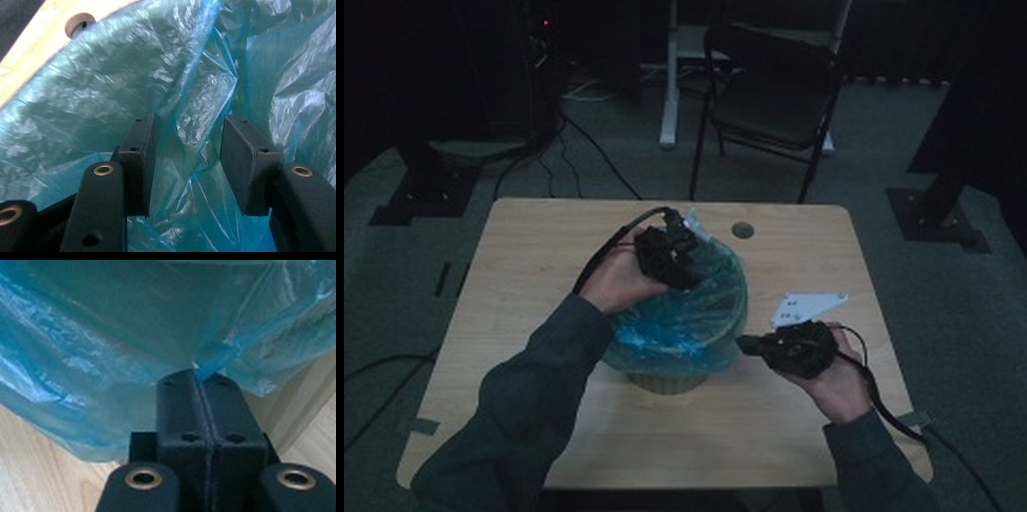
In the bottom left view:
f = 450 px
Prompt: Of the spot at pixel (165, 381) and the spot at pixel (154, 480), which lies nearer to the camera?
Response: spot at pixel (154, 480)

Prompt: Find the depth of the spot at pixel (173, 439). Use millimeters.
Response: 81

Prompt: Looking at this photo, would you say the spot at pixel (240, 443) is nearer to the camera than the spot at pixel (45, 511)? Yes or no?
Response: Yes.

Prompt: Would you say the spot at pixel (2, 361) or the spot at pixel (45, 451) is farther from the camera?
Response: spot at pixel (45, 451)

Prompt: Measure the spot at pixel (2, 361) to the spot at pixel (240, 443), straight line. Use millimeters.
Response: 82

